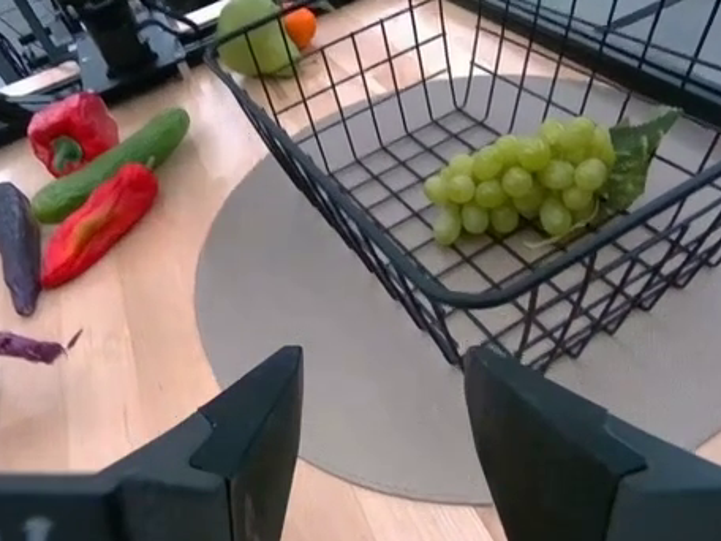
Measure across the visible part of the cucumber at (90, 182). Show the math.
Actual size ≈ 15.7 cm
Opposite edges: (37, 216), (188, 121)
Apparent size = √((188 - 37)² + (216 - 121)²) = 178 px
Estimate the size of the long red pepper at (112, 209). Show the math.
Actual size ≈ 12.0 cm
Opposite edges: (42, 277), (152, 172)
Apparent size = √((152 - 42)² + (277 - 172)²) = 152 px
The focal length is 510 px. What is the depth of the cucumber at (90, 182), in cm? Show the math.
Distance = focal length × actual size / apparent size = 510 × 15.7 / 178 = 45.0 cm
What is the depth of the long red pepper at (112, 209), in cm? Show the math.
Distance = focal length × actual size / apparent size = 510 × 12.0 / 152 = 40.3 cm
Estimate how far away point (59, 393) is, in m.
0.317
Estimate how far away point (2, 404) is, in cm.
32.1
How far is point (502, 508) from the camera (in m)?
0.087
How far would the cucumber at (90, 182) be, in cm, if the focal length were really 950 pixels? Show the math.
Distance = focal length × actual size / apparent size = 950 × 15.7 / 178 = 83.8 cm
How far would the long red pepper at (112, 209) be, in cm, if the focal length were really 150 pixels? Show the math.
Distance = focal length × actual size / apparent size = 150 × 12.0 / 152 = 11.8 cm
